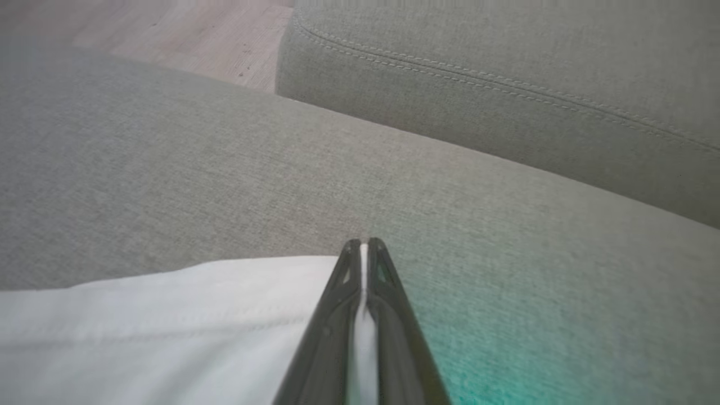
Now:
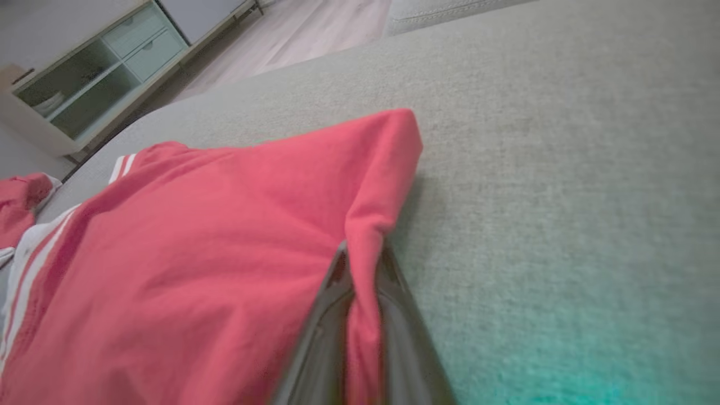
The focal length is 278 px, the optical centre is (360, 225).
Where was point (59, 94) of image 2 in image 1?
out of view
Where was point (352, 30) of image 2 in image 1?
out of view
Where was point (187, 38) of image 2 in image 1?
out of view
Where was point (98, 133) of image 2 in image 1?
out of view
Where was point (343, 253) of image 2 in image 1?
moved
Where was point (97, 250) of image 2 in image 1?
out of view
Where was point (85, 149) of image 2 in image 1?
out of view
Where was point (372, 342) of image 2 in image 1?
moved
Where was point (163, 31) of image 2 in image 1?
out of view
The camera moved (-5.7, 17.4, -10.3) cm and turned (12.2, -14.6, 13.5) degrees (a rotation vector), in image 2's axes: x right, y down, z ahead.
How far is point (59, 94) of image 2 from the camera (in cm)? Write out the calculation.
Same point in image 1: out of view, so can't triangulate
Depth by eye ≈ 138.3 cm
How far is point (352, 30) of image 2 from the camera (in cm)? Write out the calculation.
Same point in image 1: out of view, so can't triangulate
Depth by eye ≈ 139.3 cm
